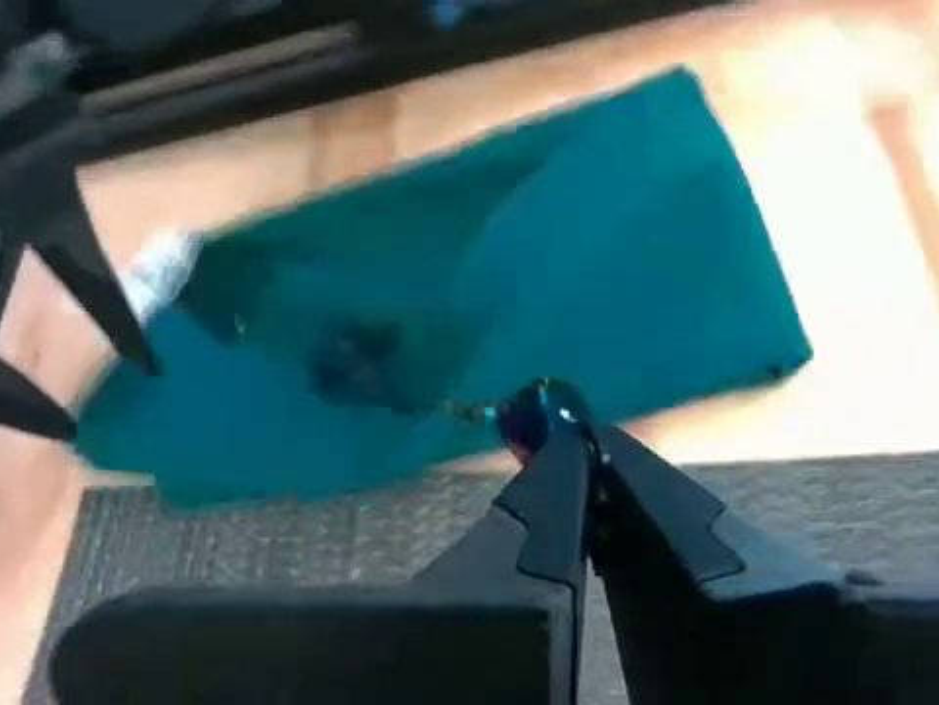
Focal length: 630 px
### how long is the napkin
(Unit: millimetres) Tell me briefly.
The true length of the napkin, not its pixel size, is 282 millimeters.

### Estimate how far from the lens the napkin is. (Unit: millimetres) Tell me briefly.
Looking through the camera, the napkin is about 241 millimeters away.

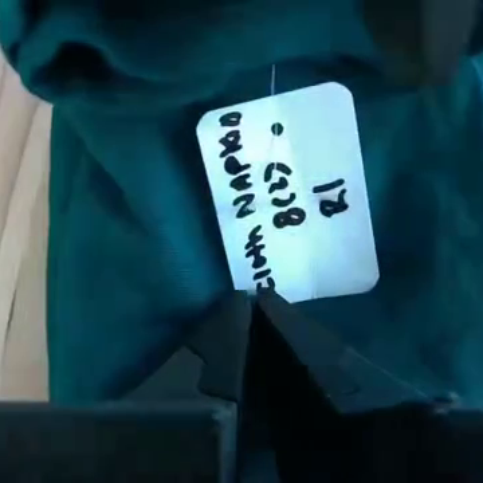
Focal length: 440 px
### Estimate how far from the lens the white handwritten tag is. (Unit: millimetres) Tell me briefly.
Looking through the camera, the white handwritten tag is about 104 millimeters away.

